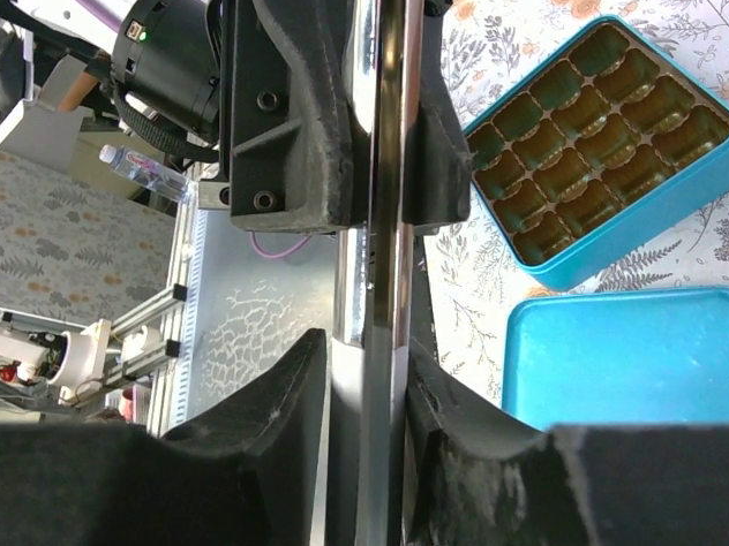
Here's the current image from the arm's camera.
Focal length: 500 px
Euclidean distance to the gold compartment insert at <606, 112> from fingertips - 37.9 cm
